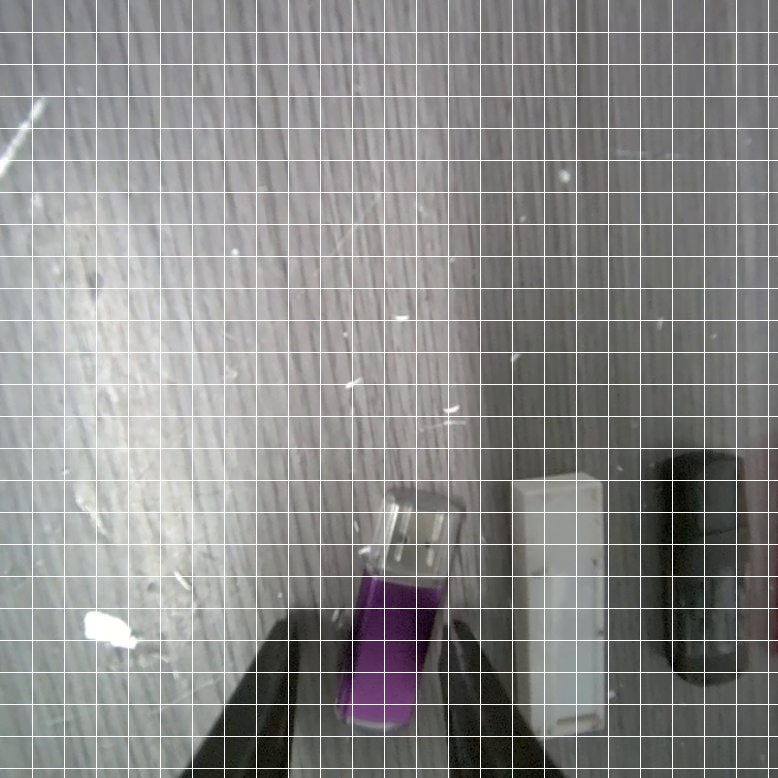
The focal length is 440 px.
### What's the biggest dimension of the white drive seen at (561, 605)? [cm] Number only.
5.6

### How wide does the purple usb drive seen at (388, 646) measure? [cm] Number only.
1.9

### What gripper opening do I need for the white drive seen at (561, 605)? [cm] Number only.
1.9

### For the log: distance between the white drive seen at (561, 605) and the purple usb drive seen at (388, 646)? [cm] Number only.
3.8

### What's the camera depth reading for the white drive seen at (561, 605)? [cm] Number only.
9.3

